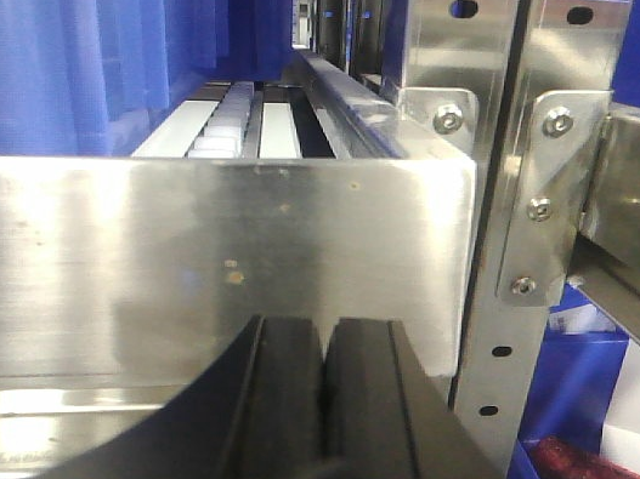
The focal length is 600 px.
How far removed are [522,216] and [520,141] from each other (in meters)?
0.042

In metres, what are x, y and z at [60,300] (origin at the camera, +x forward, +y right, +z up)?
(0.168, -0.073, -0.017)

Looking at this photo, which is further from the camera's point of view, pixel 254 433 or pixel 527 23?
pixel 527 23

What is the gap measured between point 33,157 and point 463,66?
0.641 ft

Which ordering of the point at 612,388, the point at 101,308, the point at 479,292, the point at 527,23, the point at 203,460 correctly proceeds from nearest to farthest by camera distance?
the point at 203,460 → the point at 101,308 → the point at 527,23 → the point at 479,292 → the point at 612,388

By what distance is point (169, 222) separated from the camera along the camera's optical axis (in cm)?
16.6

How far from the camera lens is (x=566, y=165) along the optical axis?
0.305m

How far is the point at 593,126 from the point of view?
0.968 ft

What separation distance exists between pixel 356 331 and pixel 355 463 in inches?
1.48

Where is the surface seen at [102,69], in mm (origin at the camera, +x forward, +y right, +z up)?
(196, -71, 56)

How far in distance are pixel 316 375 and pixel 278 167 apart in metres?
0.085

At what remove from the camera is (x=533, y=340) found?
14.34 inches

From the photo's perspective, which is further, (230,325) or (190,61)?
(190,61)

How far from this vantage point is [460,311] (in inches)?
7.54

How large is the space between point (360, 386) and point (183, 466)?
0.032 m

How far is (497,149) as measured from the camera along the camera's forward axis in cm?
30.4

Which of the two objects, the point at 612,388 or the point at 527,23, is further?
the point at 612,388

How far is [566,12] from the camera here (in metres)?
0.271

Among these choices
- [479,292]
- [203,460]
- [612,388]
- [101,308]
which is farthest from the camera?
[612,388]

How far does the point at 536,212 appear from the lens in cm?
31.8

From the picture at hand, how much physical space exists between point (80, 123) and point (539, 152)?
8.46 inches

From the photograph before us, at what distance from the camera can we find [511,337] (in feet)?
1.183

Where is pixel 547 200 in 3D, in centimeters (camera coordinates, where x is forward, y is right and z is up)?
(31.5, 11.8, 2.0)
